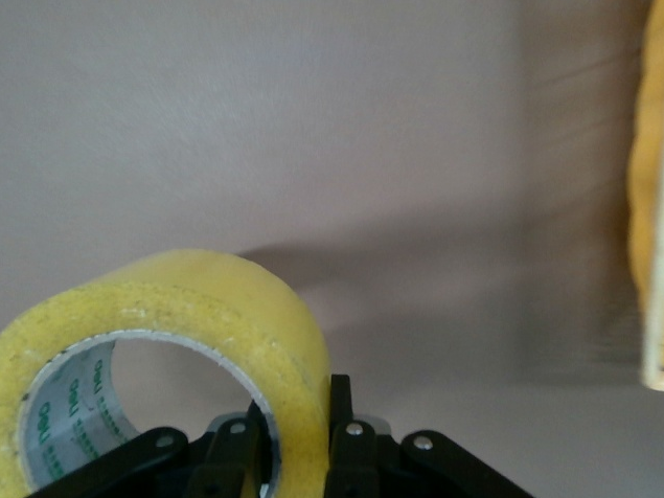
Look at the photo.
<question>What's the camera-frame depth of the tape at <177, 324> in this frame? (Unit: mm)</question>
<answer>It's roughly 108 mm from the lens.</answer>
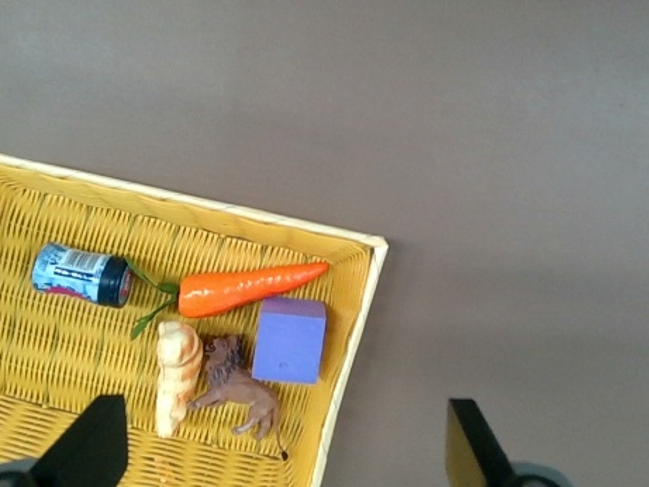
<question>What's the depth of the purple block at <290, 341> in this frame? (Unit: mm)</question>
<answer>It's roughly 493 mm from the lens.</answer>
